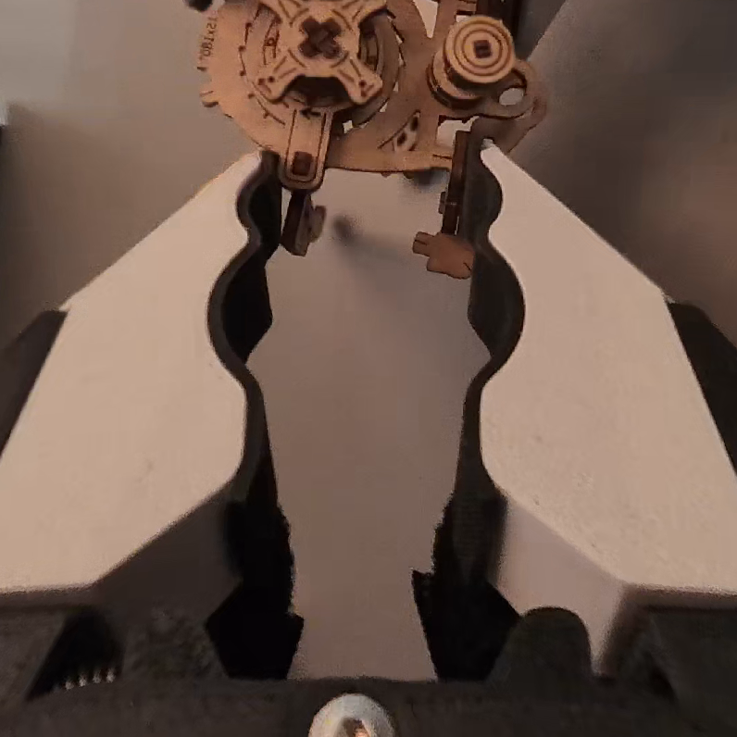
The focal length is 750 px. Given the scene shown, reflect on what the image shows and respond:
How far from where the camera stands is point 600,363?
0.283ft

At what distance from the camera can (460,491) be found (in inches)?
3.12

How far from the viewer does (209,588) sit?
79 mm

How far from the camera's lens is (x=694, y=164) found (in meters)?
0.162

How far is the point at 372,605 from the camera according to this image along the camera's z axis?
21.8 cm
